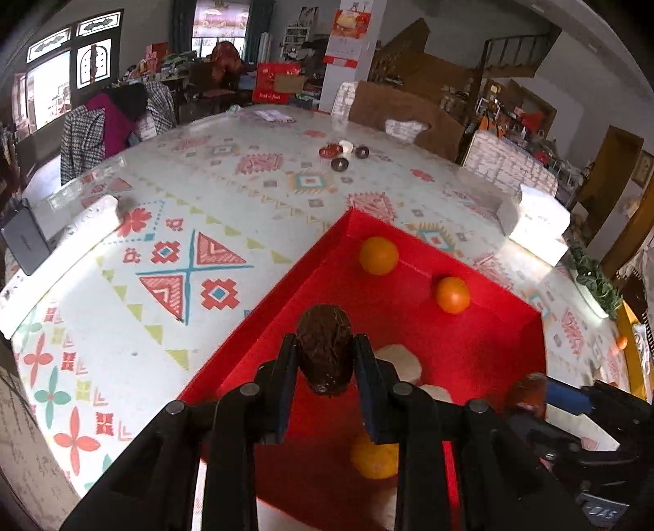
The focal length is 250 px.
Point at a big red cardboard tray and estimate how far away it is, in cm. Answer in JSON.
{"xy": [308, 271], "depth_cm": 20.3}
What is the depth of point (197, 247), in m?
0.216
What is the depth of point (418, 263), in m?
0.236
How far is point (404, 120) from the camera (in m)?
0.716
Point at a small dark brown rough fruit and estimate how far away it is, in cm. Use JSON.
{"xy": [325, 351], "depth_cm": 10.6}
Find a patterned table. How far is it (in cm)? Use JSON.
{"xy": [123, 306], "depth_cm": 15.8}
